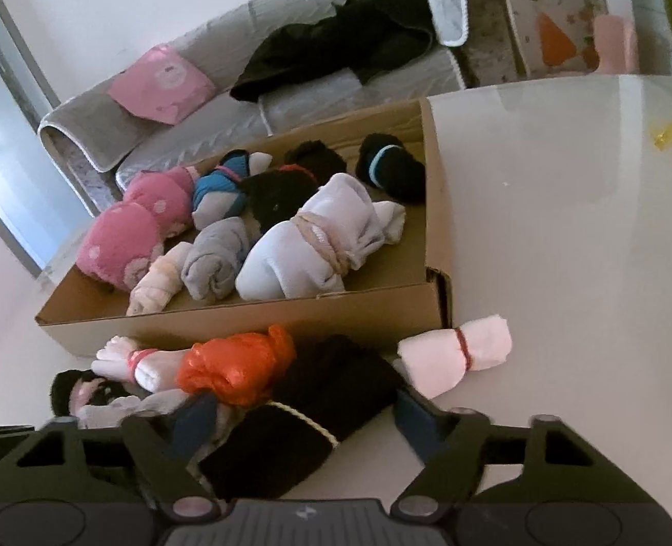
<question>Is point [179, 279] further back in the scene than point [270, 343]? (Y/N)</question>
<answer>Y</answer>
<question>Depth ordering question: point [224, 371] in front of point [483, 175] relative to the camera? (Y/N)</question>
<answer>Y</answer>
<question>depth from camera for point [408, 75]
Use millimetres. Number only.</question>
<answer>942</answer>
<question>the depth at point [594, 159] (millimetres)? Number only.</question>
<answer>245</answer>
<question>Give me the range from the camera to point [330, 218]. Use millimetres. Number only.</question>
<answer>198</answer>
